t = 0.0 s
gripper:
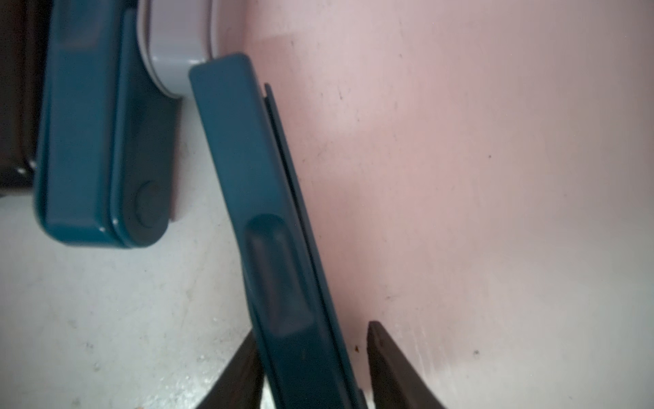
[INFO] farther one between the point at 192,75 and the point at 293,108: The point at 293,108
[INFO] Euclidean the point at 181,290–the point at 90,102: 7.1cm
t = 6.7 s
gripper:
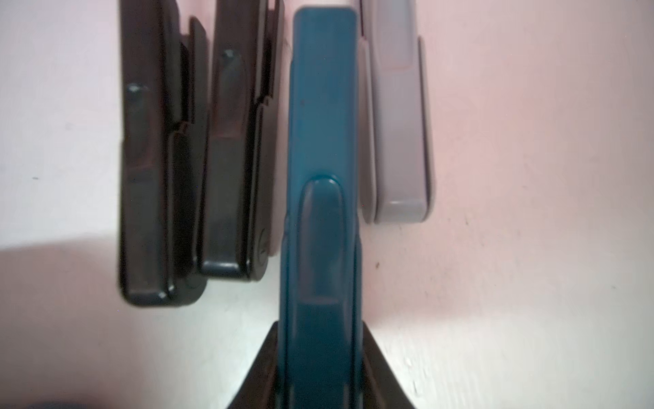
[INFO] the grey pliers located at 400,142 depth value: 9.3cm
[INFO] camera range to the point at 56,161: 13.4cm
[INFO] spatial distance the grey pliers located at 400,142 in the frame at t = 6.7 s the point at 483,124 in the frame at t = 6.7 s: 6.3cm
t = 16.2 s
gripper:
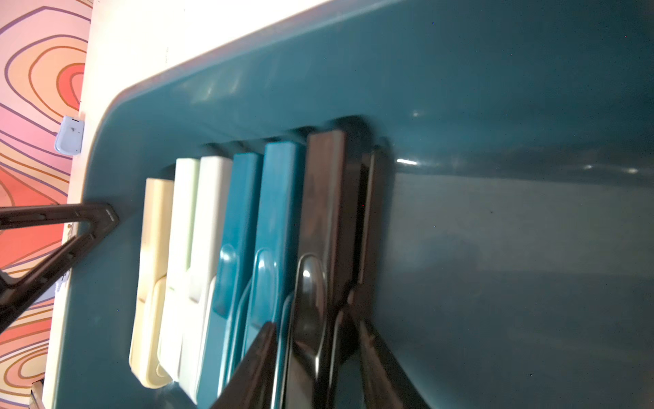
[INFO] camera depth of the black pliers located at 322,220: 9.4cm
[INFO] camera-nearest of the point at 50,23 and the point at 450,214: The point at 450,214
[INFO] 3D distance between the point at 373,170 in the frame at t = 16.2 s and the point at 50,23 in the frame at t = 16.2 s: 67.4cm
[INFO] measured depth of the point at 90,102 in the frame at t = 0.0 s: 7.2cm
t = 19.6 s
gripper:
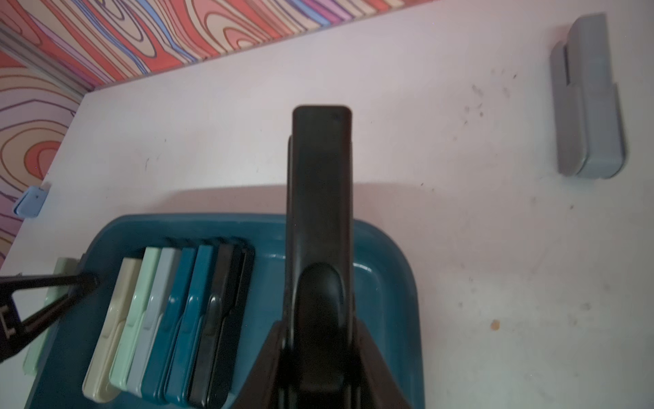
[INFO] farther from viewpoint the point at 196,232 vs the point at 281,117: The point at 281,117
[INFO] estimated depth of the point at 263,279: 25.8cm
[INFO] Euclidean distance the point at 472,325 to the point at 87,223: 56.1cm
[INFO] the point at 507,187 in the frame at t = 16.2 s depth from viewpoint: 9.2cm
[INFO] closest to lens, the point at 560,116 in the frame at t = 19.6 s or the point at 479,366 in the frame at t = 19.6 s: The point at 479,366 in the frame at t = 19.6 s
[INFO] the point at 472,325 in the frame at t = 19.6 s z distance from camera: 19.0cm
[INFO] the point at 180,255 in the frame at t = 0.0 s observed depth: 9.8cm
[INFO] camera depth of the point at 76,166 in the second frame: 13.3cm
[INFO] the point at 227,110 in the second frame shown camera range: 10.0cm
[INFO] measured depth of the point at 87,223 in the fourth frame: 38.8cm
